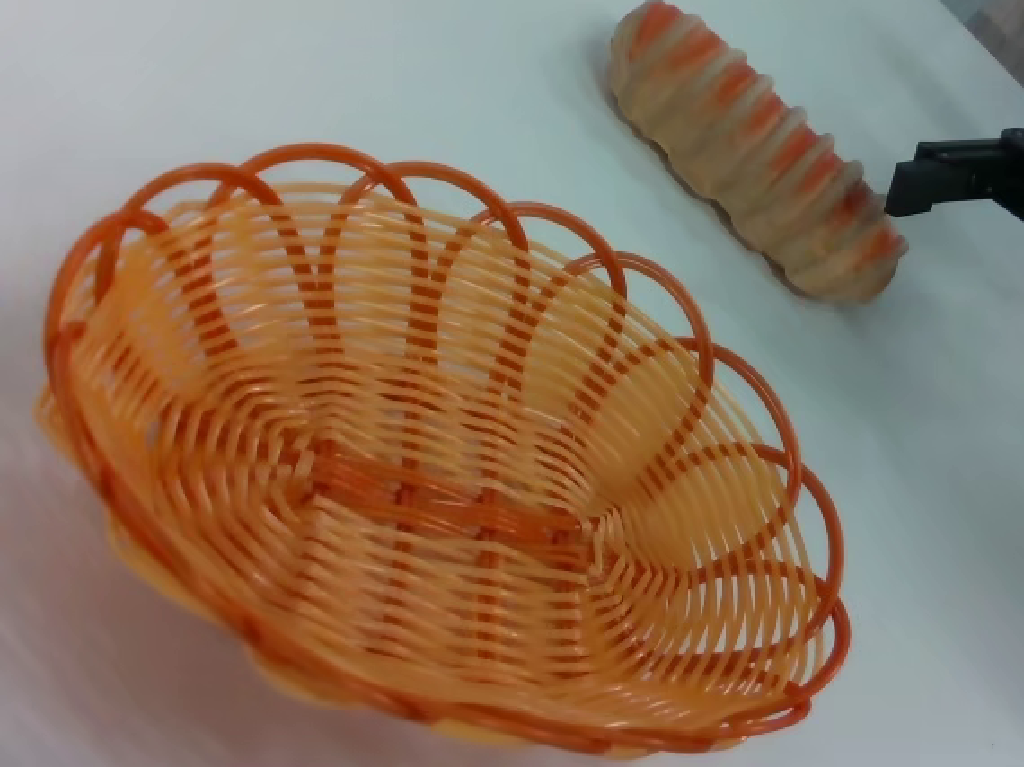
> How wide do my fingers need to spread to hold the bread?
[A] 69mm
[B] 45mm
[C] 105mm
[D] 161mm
[B] 45mm
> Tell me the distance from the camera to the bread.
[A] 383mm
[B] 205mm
[A] 383mm
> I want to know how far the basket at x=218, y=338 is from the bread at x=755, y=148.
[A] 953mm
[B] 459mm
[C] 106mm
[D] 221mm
[D] 221mm
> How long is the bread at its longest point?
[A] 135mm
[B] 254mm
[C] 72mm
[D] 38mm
[A] 135mm
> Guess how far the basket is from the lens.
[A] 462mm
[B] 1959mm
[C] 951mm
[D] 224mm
[D] 224mm
